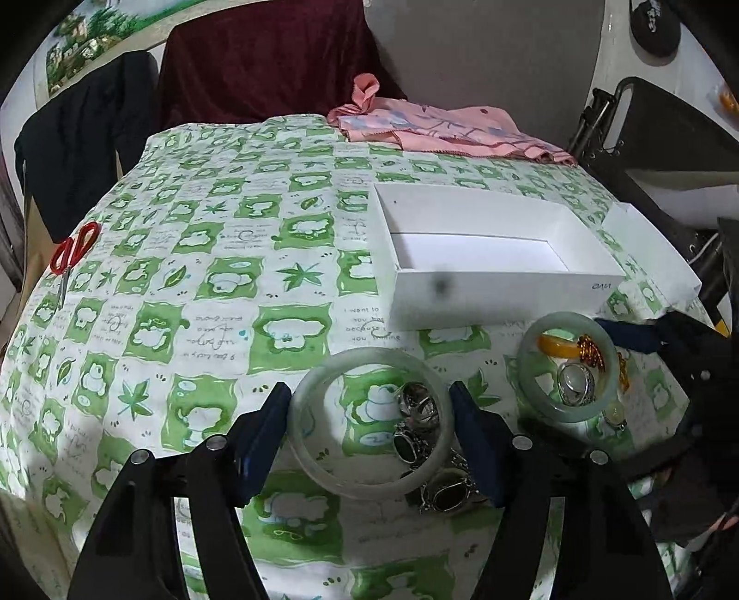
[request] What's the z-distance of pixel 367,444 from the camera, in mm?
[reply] 118
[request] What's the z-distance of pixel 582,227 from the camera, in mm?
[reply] 187
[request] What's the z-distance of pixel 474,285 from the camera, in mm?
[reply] 135
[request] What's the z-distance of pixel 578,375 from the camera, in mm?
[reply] 135
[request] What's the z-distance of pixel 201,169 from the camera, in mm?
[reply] 294
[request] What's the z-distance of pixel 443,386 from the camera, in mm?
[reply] 117
